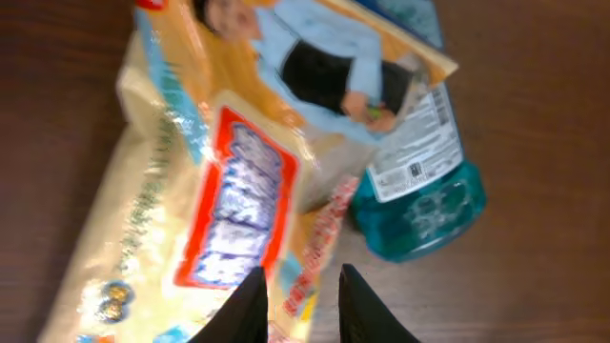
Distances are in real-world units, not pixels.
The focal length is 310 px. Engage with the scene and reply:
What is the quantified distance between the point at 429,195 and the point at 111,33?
17.6 cm

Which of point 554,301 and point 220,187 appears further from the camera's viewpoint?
point 554,301

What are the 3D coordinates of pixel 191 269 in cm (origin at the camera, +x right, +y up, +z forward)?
(-4.9, -4.2, 13.3)

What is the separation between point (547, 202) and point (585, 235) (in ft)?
0.197

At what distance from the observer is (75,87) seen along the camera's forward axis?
0.141m

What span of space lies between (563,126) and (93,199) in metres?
0.324

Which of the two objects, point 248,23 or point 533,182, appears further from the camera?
point 533,182

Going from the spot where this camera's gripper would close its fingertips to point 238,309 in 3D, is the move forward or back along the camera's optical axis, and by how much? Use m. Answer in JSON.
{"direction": "back", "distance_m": 0.028}

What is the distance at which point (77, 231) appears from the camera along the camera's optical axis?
5.82 inches

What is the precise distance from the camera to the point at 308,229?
0.122m

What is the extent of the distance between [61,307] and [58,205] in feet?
0.158

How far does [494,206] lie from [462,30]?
0.127m

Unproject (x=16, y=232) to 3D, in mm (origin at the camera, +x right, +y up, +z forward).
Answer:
(-133, -28, 140)

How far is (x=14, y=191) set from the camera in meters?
0.138

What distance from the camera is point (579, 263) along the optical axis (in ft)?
0.873

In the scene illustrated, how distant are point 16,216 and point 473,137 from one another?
0.264 m

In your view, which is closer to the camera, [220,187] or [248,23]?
[248,23]

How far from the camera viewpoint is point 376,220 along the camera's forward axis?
0.170 metres

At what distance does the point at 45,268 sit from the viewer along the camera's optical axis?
14.5 centimetres

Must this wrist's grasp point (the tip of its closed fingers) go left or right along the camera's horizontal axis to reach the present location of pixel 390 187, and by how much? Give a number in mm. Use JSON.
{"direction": "right", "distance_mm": 45}

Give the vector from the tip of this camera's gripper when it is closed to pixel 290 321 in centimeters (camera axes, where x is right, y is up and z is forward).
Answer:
(-0.6, -3.3, 4.3)

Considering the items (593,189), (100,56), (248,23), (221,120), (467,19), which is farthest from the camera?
(593,189)

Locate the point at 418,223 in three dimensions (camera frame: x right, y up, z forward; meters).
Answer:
(0.061, -0.028, 0.167)

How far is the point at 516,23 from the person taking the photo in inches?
8.51

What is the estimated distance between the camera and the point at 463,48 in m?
0.205

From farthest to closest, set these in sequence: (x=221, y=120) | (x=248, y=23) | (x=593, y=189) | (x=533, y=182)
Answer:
(x=593, y=189), (x=533, y=182), (x=221, y=120), (x=248, y=23)

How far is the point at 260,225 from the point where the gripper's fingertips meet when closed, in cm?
4.3
